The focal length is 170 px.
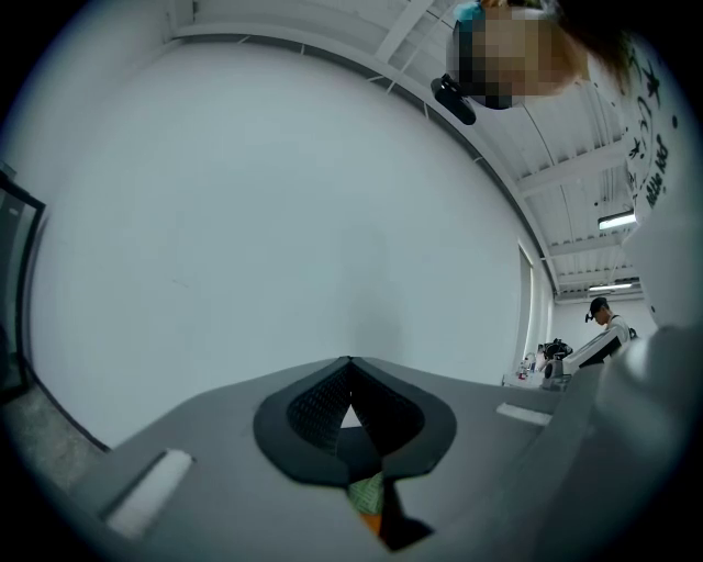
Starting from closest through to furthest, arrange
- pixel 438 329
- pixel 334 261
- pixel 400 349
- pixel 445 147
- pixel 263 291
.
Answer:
pixel 263 291
pixel 334 261
pixel 400 349
pixel 438 329
pixel 445 147

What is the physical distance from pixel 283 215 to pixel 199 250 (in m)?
0.286

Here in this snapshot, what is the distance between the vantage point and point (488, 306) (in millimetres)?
927

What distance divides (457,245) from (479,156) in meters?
1.243

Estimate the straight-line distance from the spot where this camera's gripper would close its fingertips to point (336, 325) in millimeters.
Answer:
441

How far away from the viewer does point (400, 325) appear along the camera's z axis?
0.633 metres

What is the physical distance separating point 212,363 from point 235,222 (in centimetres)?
43.3

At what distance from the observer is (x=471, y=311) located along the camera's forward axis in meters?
0.838

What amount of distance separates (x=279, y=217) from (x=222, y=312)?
1.110ft

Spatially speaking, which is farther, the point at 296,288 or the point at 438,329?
the point at 438,329

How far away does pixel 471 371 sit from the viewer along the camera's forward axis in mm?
809

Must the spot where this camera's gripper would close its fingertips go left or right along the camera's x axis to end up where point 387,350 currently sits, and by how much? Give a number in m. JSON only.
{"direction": "right", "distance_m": 0.127}

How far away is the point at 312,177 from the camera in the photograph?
0.552 m

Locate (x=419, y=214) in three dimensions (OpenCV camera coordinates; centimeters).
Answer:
(32.5, -30.8, 74.4)

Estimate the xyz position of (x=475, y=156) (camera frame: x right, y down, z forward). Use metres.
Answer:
(1.208, -1.196, 1.181)

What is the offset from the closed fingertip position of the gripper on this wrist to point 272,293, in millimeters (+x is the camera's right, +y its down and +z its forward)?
(-244, -6, 356)

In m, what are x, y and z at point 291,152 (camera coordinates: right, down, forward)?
(-0.232, -0.485, 0.526)

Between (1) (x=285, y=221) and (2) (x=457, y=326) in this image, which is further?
(2) (x=457, y=326)

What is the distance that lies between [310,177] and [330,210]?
0.151 m

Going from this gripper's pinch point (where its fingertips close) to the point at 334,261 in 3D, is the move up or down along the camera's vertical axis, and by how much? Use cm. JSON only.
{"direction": "up", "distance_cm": 10.7}

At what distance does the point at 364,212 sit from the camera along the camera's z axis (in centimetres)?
62.2

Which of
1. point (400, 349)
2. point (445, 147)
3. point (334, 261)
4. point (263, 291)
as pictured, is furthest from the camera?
point (445, 147)

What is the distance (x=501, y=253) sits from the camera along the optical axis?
1.106 m

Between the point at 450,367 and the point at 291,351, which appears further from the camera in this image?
the point at 450,367

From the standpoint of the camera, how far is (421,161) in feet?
2.693

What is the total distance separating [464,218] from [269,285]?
1136mm

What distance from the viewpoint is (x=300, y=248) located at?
514mm
